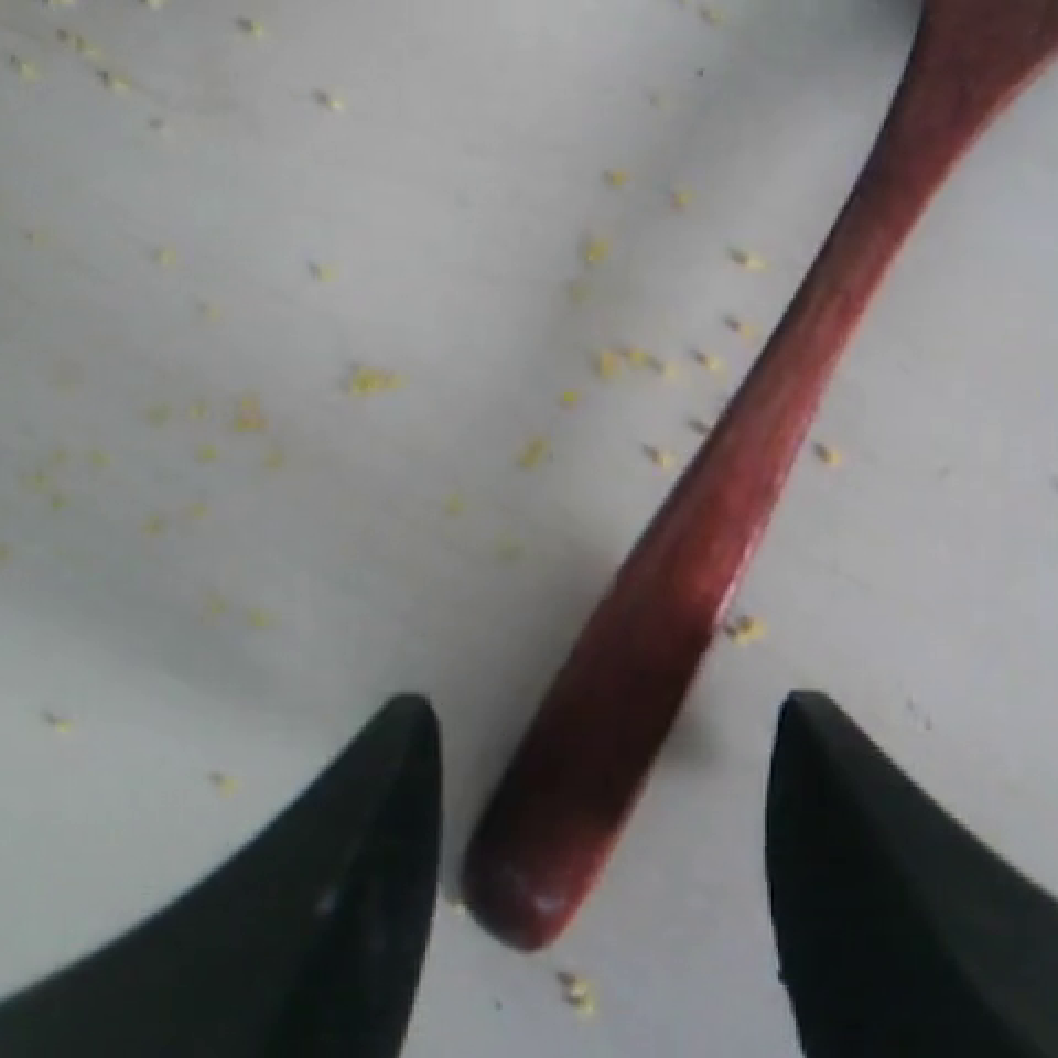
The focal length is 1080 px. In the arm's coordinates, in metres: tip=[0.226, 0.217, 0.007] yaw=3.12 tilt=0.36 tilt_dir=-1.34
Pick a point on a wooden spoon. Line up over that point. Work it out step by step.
Wooden spoon: pixel (552, 825)
Where the gripper would land: (612, 752)
Offset right in the image ≈ -0.008 m
Offset up in the image ≈ -0.008 m
Image right, in the arm's axes = (cos(yaw), sin(yaw)) = (cos(3.12), sin(3.12)) = (-1.000, 0.022)
Image up, in the arm's axes = (-sin(yaw), cos(yaw)) = (-0.022, -1.000)
Move = offset right · image right + offset up · image up = -0.008 · (-1.000, 0.022) + (-0.008) · (-0.022, -1.000) = (0.008, 0.008) m
Target = tip + move = (0.226, 0.217) + (0.008, 0.008) = (0.234, 0.225) m
Distance to move = √(0.008² + 0.008²) = 0.011 m
Lined up already (within 0.02 m)? 0.011 < 0.02, so yes
